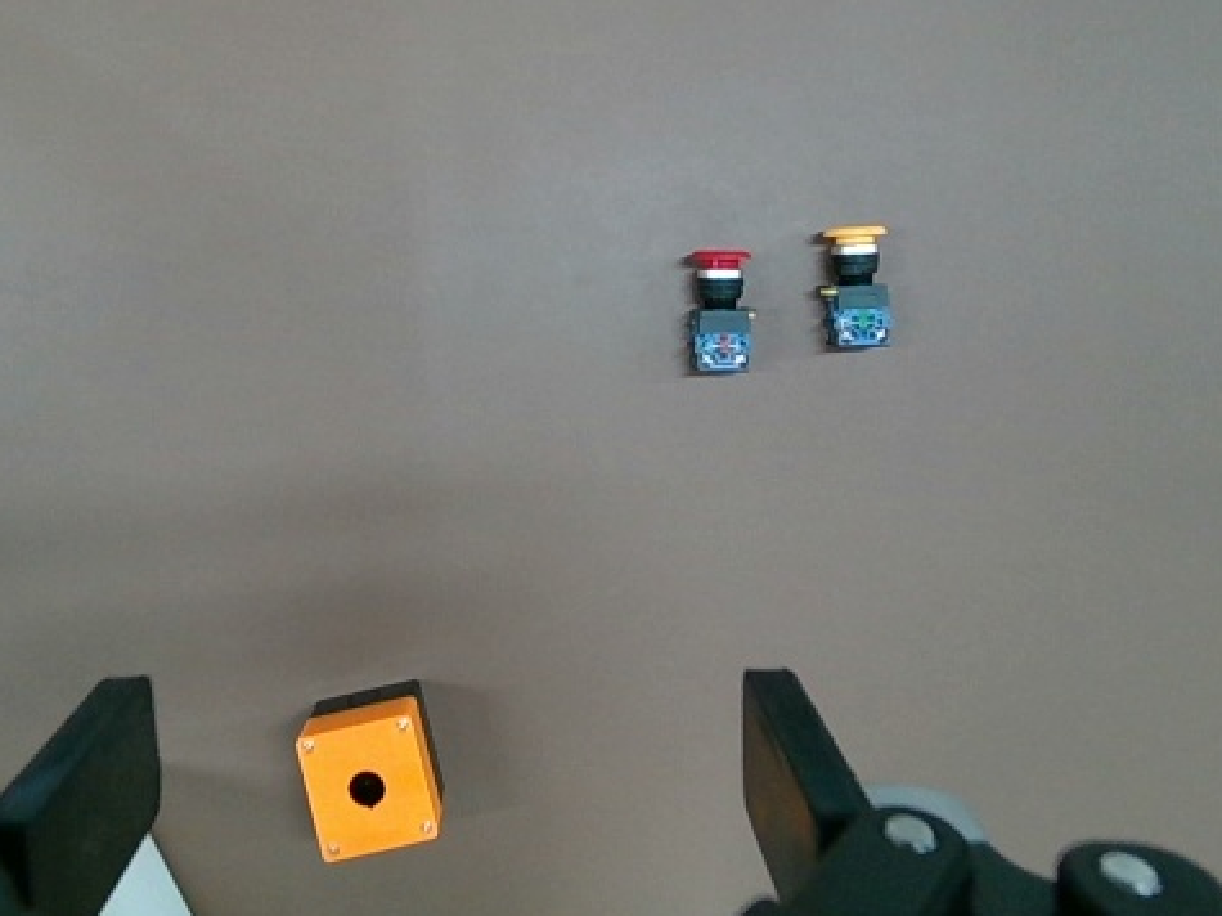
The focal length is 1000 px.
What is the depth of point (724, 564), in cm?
65.6
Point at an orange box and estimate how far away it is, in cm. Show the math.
Pixel: (369, 768)
Opposite edges: (304, 787), (432, 758)
Size in pixels = sqrt((432 - 304)**2 + (787 - 758)**2) = 131 px
True size ~ 7.9 cm
Distance from the camera = focal length * true size / size in pixels = 1000 * 7.9 / 131 = 60.3 cm
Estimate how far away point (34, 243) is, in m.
0.653
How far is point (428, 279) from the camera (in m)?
0.653
